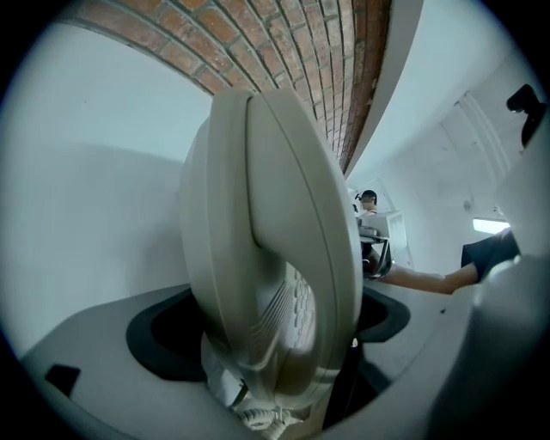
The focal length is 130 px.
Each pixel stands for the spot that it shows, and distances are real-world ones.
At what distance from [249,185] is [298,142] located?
31mm

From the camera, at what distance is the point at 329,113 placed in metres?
0.57

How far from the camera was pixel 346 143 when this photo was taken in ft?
3.31

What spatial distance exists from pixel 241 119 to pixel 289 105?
0.085ft

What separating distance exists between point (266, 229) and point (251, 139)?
0.05 m

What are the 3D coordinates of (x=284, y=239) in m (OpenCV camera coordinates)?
(0.004, 0.010, 0.059)

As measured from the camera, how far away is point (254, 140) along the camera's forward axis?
0.198 feet

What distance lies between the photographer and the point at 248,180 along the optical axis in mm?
63

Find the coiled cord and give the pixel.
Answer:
(258, 418)

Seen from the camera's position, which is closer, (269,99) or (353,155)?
(269,99)

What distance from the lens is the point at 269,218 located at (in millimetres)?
60

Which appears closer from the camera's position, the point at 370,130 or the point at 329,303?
the point at 329,303

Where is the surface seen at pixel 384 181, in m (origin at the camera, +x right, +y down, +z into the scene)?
(2.093, -0.717, 2.050)

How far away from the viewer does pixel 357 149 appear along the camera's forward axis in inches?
41.94

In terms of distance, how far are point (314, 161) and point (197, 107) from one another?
32.8cm

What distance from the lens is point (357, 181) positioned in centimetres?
222.5

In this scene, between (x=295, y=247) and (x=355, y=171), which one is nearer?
(x=295, y=247)

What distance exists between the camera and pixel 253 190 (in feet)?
0.20

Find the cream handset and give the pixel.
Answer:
[276,249]
